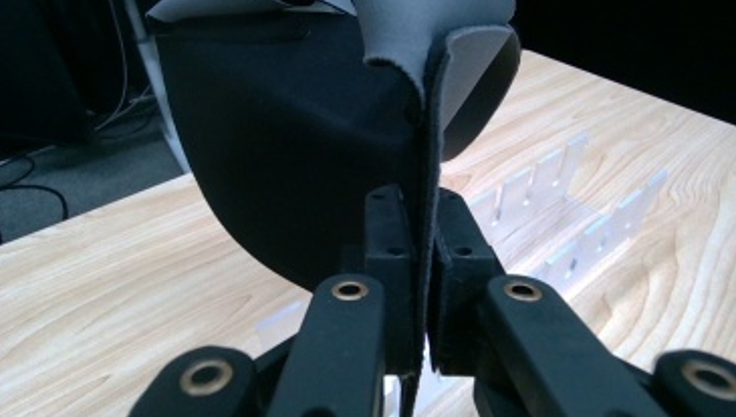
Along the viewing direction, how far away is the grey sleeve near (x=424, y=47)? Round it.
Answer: 0.08 metres or so.
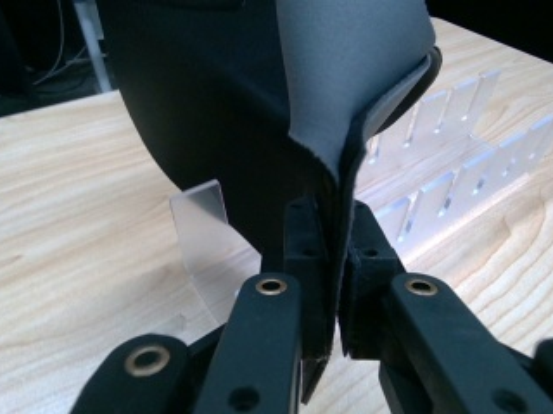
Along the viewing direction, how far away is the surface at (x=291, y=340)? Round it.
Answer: 0.06 metres or so.
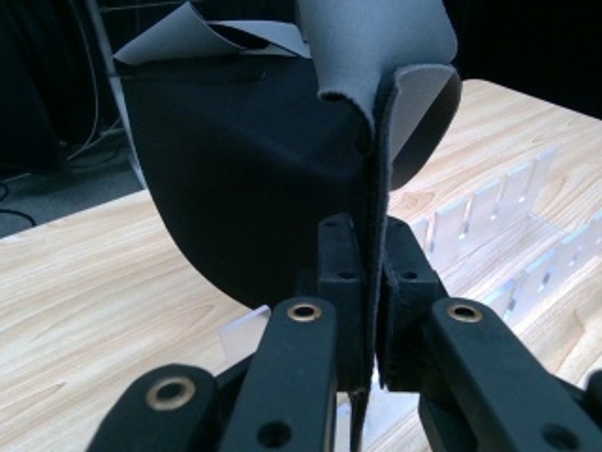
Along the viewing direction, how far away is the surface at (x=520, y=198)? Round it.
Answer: 0.33 metres or so.
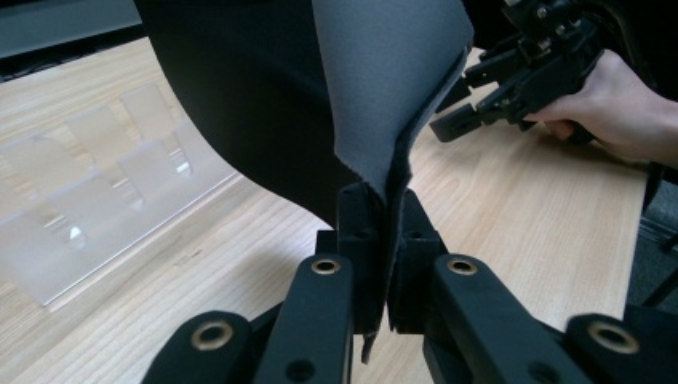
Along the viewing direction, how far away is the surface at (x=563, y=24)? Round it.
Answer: 0.25 metres or so.
